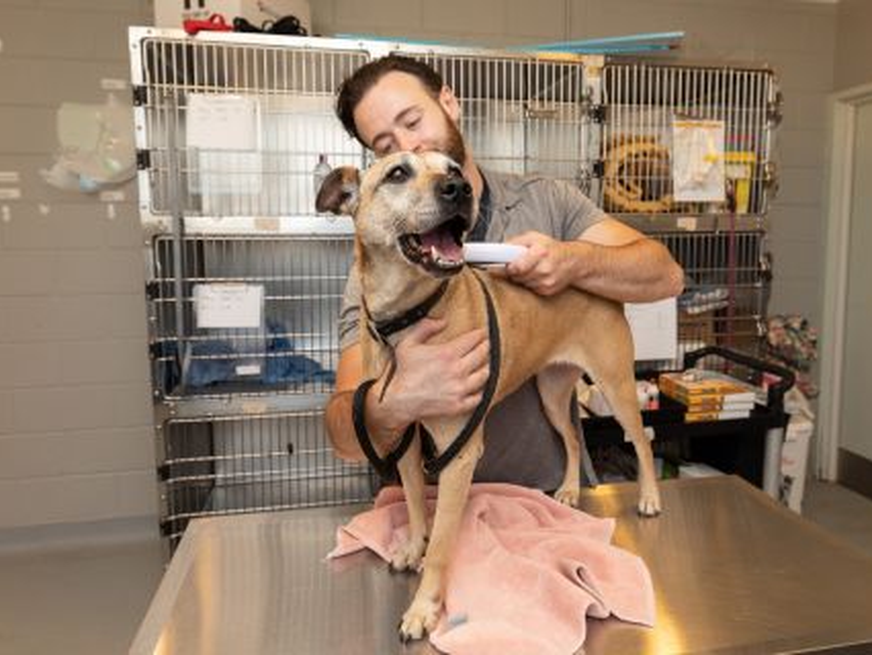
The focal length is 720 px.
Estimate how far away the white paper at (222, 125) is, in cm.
253.9
